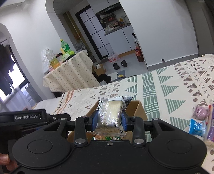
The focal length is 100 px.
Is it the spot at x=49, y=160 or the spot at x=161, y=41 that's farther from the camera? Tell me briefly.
The spot at x=161, y=41, I'd say.
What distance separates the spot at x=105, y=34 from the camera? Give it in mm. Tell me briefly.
2384 mm or so.
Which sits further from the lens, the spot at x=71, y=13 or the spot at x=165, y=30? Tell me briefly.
It would be the spot at x=71, y=13.
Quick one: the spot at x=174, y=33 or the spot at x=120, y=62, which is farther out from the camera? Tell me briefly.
The spot at x=120, y=62, by depth.
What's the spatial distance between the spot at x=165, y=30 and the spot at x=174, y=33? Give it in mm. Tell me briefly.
approx 151 mm
